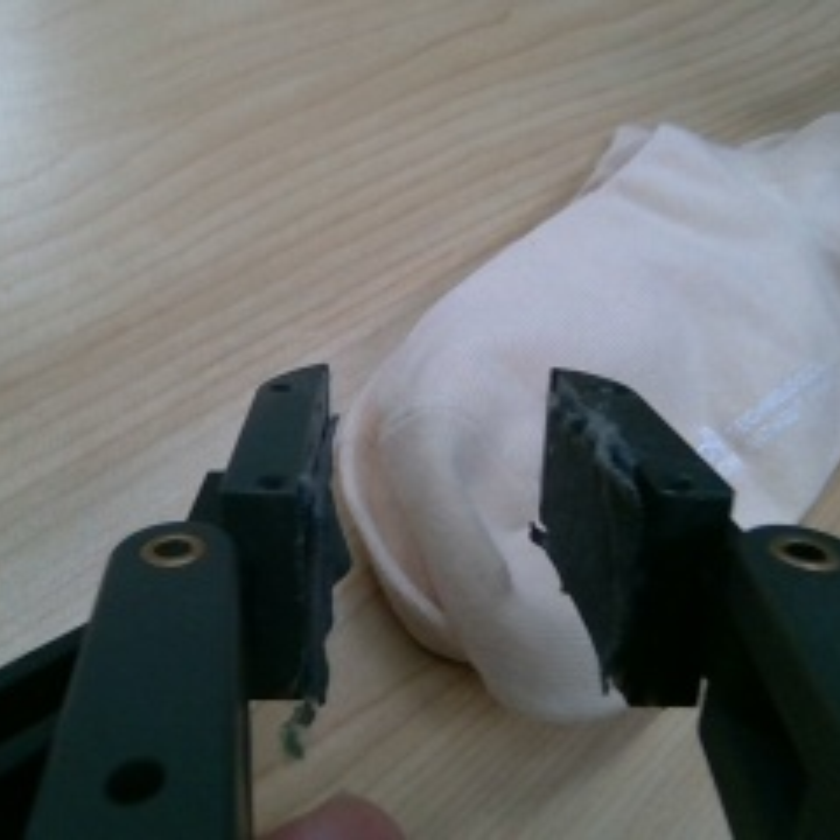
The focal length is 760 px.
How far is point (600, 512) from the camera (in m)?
0.085
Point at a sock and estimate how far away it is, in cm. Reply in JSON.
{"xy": [691, 330], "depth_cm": 16.2}
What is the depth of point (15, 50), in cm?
19.2
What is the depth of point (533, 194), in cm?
20.3
